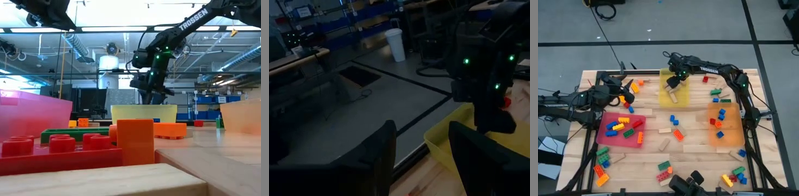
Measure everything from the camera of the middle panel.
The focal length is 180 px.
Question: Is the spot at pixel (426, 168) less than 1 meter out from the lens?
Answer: yes

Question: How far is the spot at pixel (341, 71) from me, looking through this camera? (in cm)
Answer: 418.3 centimeters

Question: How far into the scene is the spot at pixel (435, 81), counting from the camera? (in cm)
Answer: 267.9 centimeters

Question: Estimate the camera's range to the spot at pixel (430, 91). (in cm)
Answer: 245.6 centimeters

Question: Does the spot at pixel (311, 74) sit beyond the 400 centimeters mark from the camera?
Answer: no

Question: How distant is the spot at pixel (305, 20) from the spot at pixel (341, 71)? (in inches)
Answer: 56.7 inches

